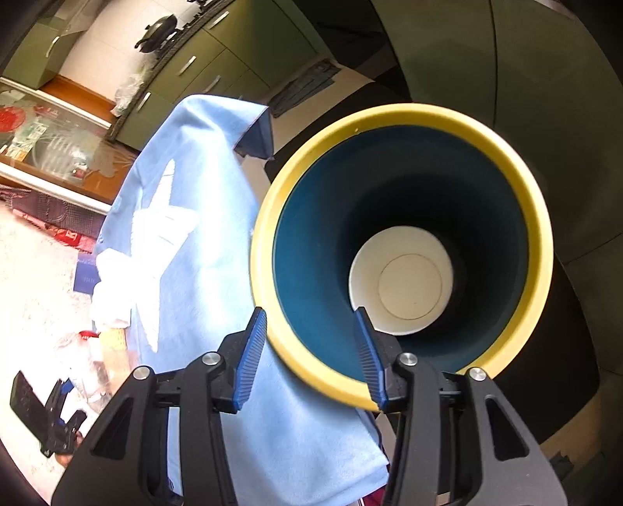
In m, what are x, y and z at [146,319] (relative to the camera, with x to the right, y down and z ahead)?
(-0.166, 0.066, 0.198)

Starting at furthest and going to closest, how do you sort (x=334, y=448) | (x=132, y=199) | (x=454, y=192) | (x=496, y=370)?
(x=132, y=199) > (x=454, y=192) > (x=334, y=448) > (x=496, y=370)

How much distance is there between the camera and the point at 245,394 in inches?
2.86

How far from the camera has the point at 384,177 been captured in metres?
0.21

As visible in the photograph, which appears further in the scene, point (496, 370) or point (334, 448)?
point (334, 448)

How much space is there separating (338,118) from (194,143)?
101.4 centimetres

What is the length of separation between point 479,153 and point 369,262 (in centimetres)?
18.4

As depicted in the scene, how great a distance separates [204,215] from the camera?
7.21 inches

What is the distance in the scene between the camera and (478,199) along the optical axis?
16.6cm

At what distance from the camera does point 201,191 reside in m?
0.19

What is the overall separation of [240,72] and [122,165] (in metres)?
0.91

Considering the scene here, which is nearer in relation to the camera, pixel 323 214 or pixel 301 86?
pixel 323 214

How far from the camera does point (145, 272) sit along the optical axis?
0.713 feet

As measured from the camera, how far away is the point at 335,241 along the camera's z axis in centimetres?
26.2

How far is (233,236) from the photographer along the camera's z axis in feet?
0.63

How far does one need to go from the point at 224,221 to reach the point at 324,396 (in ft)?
0.53

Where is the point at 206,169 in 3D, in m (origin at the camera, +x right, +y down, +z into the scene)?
(-0.099, -0.083, 0.207)

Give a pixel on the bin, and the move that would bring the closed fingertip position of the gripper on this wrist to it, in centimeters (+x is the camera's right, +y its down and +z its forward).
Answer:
(405, 117), offset (7.5, -14.5, 2.5)
